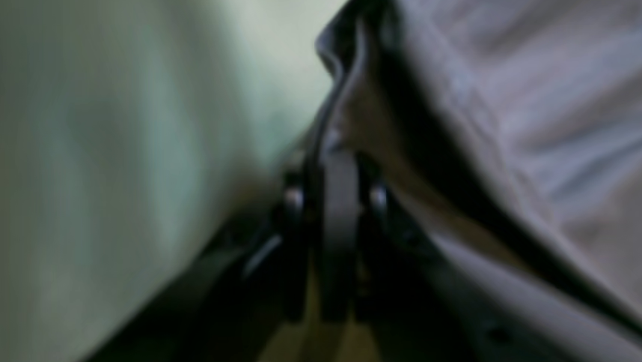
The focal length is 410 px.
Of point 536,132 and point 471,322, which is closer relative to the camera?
point 471,322

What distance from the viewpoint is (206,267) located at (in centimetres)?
7.7

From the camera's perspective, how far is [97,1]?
17.7 centimetres

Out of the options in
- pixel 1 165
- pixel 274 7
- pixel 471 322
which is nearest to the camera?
pixel 471 322

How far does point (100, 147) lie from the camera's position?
0.17m

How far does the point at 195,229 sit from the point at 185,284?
10.5 centimetres

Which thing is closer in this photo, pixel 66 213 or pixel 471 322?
pixel 471 322

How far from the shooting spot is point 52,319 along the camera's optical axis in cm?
15.2

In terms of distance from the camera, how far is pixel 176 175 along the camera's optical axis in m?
0.17

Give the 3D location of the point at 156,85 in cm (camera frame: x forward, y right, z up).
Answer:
(17.9, -7.1, 4.1)

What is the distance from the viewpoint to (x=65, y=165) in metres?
0.16

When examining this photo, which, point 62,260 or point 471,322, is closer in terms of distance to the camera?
point 471,322

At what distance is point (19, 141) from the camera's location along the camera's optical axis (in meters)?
0.16

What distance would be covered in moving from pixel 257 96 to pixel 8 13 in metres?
0.10

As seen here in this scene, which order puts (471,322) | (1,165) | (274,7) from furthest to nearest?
(274,7) → (1,165) → (471,322)

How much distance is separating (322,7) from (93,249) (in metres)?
0.15

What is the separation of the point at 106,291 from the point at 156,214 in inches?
1.39

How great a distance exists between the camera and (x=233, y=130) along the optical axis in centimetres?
18.5

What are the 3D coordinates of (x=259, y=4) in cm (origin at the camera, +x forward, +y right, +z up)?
(19.9, -2.9, 8.4)

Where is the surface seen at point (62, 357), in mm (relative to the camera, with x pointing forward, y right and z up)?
(151, -99, -67)

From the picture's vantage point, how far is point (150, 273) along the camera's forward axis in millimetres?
165

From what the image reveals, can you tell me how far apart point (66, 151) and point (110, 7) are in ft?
0.21

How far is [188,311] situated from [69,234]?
123 millimetres
